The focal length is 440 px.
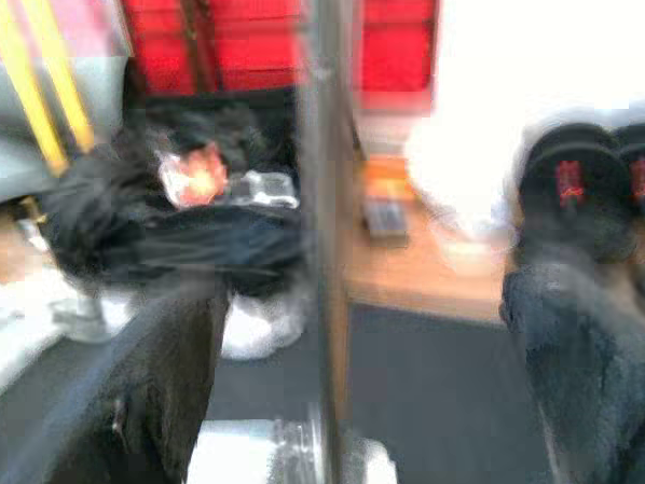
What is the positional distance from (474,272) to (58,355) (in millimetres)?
705

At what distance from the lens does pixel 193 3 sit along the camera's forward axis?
3.556 ft

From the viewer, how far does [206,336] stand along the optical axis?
0.298 feet

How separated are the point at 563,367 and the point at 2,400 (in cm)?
72.4

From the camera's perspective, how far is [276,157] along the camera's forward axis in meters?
0.851

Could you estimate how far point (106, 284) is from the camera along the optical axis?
0.680m

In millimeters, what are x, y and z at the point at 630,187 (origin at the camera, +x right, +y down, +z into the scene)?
(607, -108, 870)

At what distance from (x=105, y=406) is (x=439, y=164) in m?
1.008

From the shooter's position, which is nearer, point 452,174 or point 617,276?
point 617,276

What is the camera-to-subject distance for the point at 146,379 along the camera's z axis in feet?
0.221

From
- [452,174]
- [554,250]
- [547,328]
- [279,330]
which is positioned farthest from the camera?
[452,174]

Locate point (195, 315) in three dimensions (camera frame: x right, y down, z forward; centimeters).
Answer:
(-2.5, 1.4, 8.6)

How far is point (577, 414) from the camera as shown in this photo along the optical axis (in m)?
0.076

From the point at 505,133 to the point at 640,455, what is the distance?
964mm

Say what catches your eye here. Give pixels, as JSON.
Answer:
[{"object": "pole", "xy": [325, 258]}]

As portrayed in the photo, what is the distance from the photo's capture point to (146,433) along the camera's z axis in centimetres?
6.7

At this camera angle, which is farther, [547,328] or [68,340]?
[68,340]

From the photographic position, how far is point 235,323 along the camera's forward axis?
635mm
